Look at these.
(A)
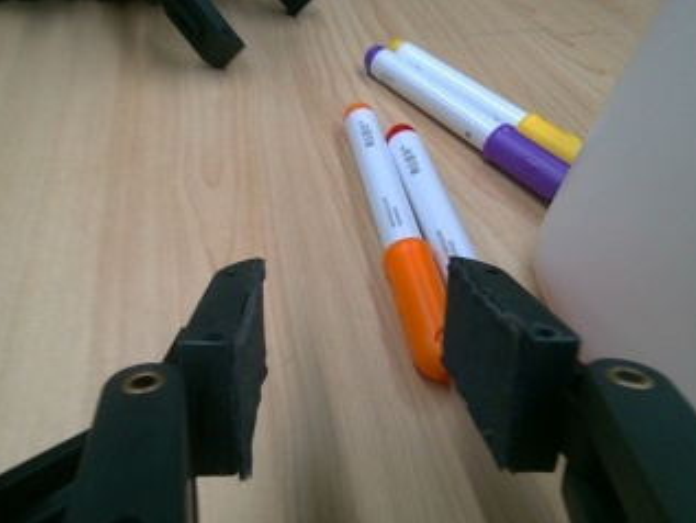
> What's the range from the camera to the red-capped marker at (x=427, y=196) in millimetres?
182
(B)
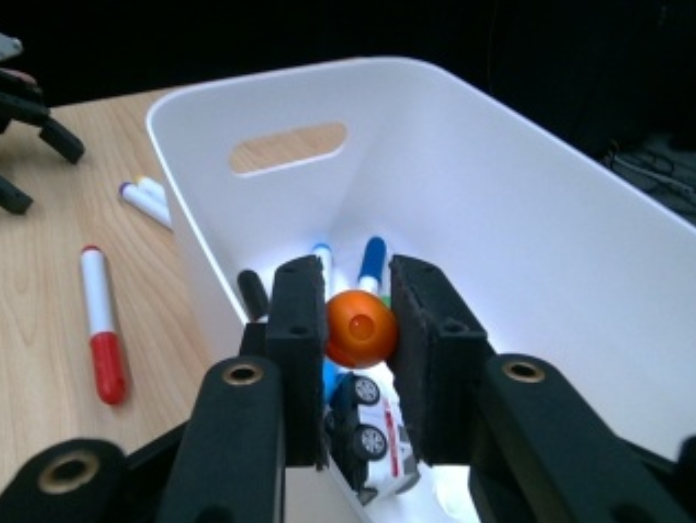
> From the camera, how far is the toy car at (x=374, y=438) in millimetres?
227
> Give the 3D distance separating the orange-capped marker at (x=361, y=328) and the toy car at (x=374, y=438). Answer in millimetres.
149
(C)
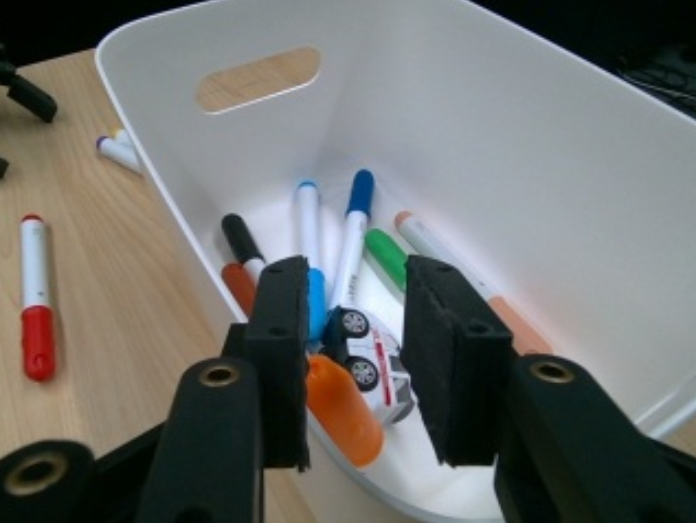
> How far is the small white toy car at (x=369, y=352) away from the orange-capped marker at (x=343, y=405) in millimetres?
52
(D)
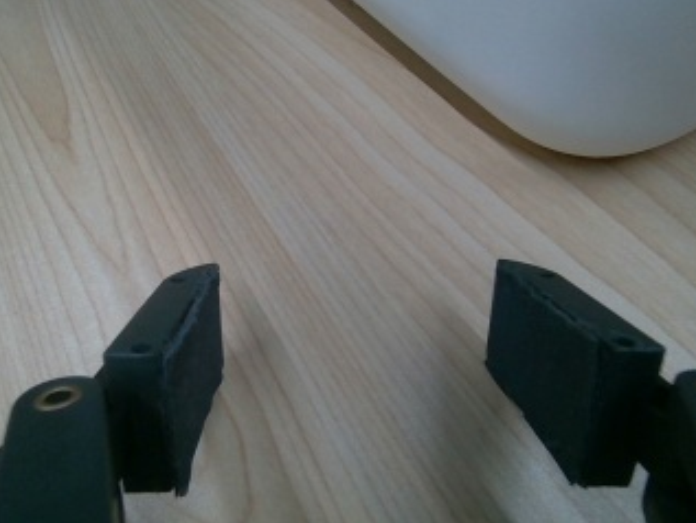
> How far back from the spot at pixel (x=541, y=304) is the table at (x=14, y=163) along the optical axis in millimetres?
56
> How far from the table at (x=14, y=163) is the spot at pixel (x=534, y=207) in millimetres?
149
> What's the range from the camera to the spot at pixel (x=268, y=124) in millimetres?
145
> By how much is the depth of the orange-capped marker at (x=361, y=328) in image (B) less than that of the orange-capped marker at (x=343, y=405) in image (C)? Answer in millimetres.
84
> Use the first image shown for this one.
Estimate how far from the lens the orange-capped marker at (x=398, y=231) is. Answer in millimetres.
171
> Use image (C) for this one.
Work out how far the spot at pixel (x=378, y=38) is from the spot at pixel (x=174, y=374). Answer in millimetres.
238
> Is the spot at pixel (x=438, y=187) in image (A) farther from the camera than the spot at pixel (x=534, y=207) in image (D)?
Yep
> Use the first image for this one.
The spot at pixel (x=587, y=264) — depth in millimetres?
140
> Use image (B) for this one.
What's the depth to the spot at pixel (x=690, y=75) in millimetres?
1749
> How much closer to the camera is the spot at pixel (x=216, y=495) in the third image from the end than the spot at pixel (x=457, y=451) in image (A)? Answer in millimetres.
89
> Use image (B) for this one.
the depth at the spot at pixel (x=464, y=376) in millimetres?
78
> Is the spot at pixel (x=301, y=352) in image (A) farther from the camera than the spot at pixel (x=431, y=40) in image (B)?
Nope
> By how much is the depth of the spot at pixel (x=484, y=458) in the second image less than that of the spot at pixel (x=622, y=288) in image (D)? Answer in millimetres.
46
